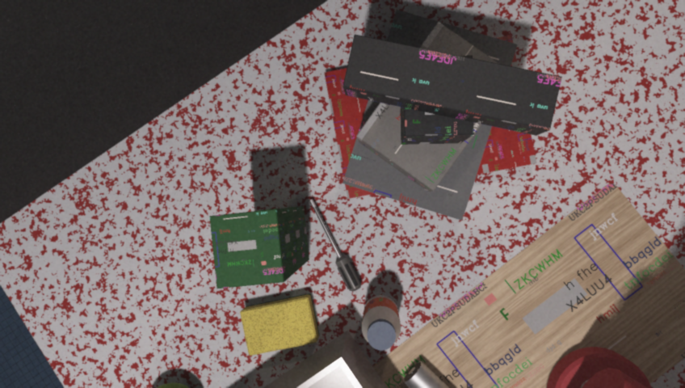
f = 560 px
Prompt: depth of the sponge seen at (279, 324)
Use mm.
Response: 680

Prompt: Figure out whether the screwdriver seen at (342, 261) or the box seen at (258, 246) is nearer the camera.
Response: box

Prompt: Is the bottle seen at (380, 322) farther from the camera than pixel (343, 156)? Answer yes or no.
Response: No

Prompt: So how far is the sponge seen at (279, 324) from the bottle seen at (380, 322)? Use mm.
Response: 154

